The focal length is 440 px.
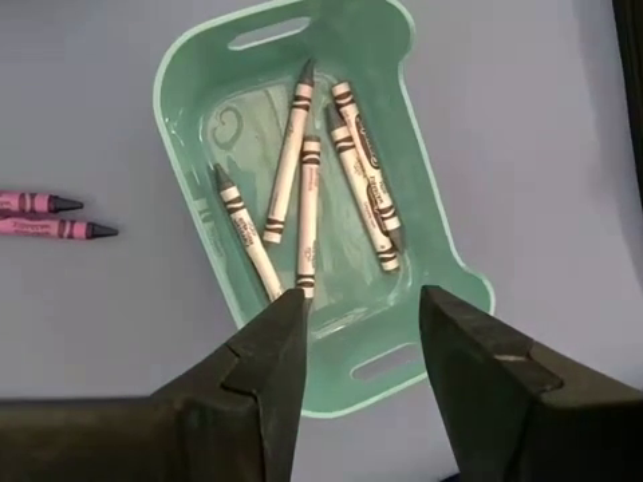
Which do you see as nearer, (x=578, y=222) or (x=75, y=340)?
(x=75, y=340)

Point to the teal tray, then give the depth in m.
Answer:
[355, 301], 0.234 m

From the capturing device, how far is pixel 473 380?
0.079 meters

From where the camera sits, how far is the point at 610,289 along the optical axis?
0.276m

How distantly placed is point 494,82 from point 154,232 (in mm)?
198

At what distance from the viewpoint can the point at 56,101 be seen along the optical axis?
7.66 inches

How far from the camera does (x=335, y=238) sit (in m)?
0.229

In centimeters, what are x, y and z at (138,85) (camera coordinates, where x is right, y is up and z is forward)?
(-8.4, 7.2, 20.2)

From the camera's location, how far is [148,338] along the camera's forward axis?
0.213m

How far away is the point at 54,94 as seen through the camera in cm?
19.4

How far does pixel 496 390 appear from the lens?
2.80 inches

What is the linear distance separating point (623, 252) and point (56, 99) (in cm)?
32.6

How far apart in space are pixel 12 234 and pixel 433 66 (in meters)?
0.221

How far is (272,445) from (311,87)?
177 millimetres

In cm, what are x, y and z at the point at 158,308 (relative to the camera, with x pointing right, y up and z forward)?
(-7.9, -3.3, 21.3)

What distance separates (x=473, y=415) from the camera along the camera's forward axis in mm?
79

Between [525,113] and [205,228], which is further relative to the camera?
[525,113]
